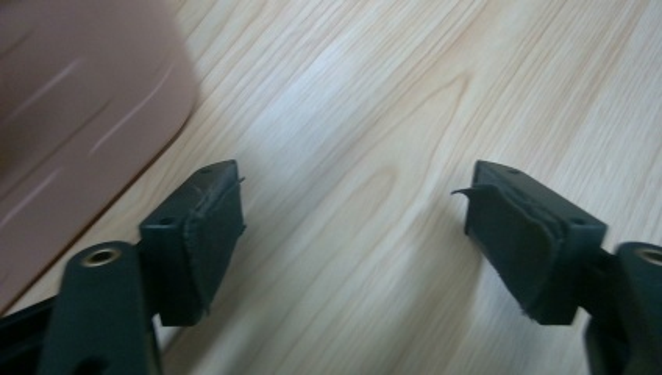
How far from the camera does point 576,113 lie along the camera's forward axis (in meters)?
0.123

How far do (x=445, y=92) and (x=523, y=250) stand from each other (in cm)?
7.3

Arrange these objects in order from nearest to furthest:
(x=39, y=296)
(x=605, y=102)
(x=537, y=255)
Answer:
1. (x=537, y=255)
2. (x=39, y=296)
3. (x=605, y=102)

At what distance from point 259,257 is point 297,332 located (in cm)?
2.4

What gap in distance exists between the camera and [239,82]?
0.125 metres

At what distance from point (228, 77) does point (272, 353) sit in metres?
0.096

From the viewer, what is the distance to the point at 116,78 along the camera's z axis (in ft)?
0.270

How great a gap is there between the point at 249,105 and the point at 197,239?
0.068m

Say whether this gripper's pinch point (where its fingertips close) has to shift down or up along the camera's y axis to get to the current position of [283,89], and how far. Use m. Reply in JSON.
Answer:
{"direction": "up", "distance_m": 0.038}

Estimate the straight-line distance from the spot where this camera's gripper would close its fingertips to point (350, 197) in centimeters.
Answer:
0.4

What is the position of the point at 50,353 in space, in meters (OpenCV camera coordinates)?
(-0.038, 0.022, 0.045)

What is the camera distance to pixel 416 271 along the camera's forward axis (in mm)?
102

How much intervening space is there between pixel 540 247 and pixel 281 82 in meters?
0.098

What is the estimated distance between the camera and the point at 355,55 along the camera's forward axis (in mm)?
131

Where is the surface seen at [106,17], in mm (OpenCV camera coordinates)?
(-48, -36, 71)

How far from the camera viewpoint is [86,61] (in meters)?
0.073

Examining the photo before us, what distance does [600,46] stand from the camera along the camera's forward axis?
135 mm

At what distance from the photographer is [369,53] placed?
13.1cm

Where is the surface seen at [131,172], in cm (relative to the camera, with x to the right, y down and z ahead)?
(-6.4, -0.5, 10.7)

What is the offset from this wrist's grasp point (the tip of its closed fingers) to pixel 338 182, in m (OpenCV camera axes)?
(-0.008, -0.004, 0.000)

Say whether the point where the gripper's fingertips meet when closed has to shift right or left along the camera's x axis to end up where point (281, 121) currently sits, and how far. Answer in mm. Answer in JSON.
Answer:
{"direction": "left", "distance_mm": 27}

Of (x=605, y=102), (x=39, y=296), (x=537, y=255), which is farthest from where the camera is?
(x=605, y=102)

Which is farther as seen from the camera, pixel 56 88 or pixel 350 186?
pixel 350 186

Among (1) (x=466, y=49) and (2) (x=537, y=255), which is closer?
(2) (x=537, y=255)

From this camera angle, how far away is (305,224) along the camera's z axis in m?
0.106

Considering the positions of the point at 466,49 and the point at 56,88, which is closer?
the point at 56,88

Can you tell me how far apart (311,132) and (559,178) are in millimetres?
86
